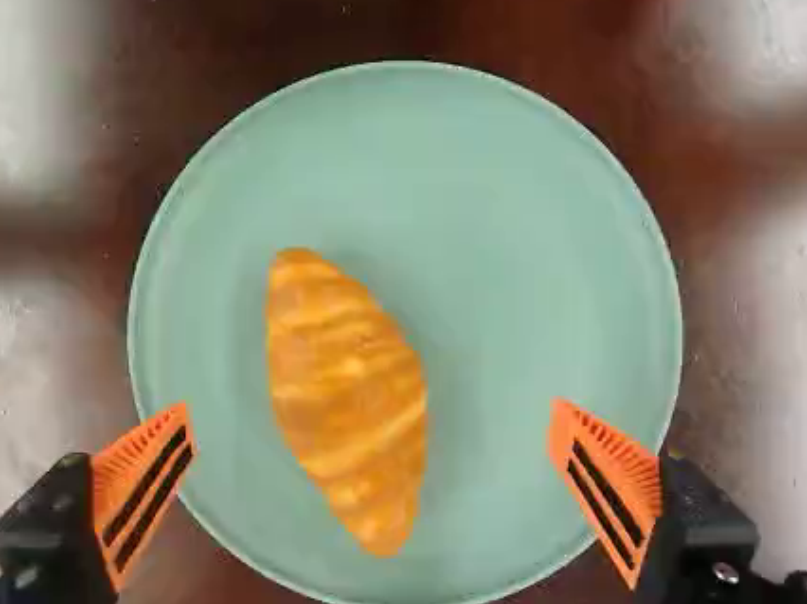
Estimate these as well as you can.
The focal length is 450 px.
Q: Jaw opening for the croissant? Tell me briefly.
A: Around 6.4 cm across.
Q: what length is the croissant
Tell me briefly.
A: Best guess, 10.8 cm.
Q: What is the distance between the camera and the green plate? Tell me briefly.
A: Estimated at 21.1 cm.
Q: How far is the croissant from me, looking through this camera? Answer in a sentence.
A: That's 17.9 cm.
